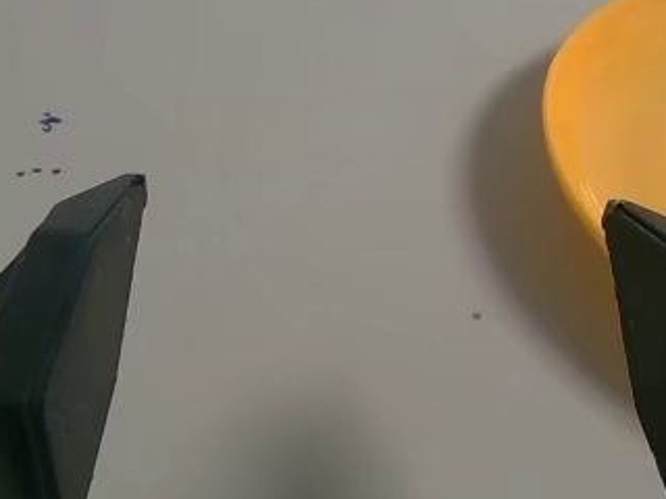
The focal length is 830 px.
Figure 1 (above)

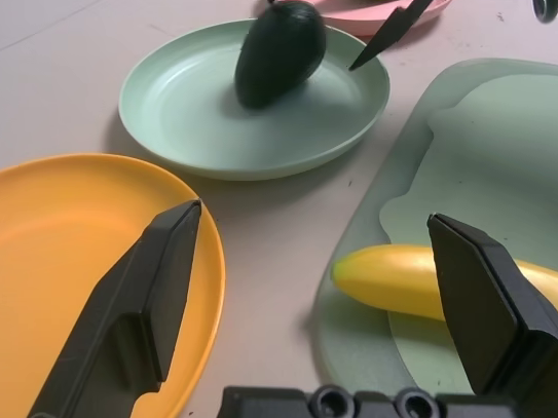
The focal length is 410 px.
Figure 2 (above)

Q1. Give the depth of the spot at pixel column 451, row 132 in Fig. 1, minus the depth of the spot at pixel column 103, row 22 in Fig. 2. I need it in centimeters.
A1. -18.8

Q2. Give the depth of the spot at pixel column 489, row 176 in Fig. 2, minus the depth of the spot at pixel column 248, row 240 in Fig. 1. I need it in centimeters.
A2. 3.4

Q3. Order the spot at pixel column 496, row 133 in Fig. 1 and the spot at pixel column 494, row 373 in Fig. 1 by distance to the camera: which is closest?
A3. spot at pixel column 494, row 373 in Fig. 1

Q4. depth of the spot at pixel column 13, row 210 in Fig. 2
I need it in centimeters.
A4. 25.7

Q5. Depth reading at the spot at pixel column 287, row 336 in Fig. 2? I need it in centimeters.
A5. 20.0

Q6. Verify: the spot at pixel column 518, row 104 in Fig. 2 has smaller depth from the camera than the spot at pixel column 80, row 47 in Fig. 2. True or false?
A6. True.

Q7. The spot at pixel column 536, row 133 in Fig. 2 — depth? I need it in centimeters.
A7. 28.1

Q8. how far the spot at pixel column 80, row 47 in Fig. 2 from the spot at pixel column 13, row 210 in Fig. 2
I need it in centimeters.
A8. 22.3

